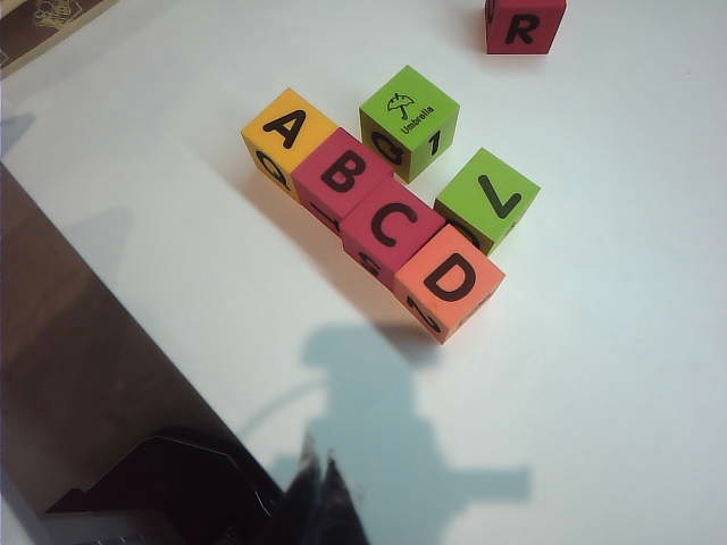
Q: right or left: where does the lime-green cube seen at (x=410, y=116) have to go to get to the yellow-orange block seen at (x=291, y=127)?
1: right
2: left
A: 2
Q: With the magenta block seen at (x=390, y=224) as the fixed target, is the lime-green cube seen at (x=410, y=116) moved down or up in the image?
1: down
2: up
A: 1
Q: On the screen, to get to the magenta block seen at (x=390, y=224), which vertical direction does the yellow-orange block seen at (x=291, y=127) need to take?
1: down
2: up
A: 1
